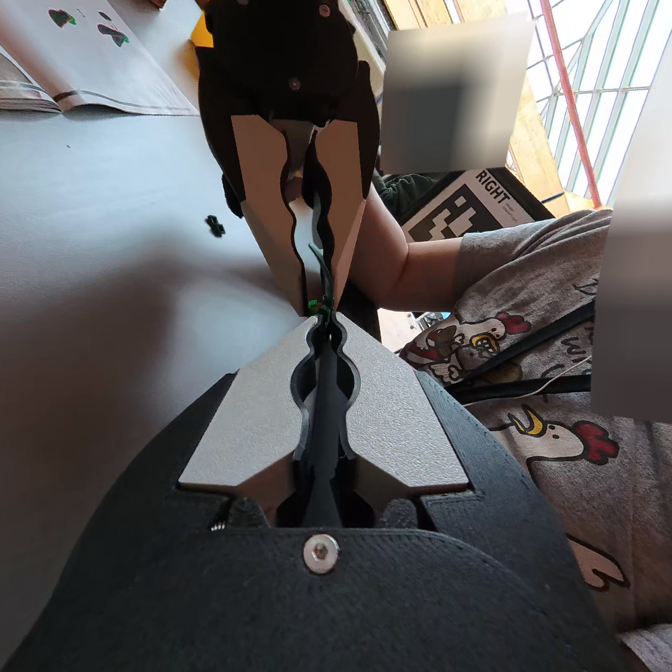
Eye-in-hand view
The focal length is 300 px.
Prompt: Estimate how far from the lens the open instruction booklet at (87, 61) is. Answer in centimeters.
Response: About 21.7 centimetres.

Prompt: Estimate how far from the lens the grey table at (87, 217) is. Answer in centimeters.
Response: About 15.6 centimetres.

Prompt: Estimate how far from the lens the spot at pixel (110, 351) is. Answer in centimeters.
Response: About 13.2 centimetres.

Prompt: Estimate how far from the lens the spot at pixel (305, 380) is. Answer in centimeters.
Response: About 10.1 centimetres.

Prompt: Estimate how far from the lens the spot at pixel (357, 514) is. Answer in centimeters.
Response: About 18.2 centimetres.

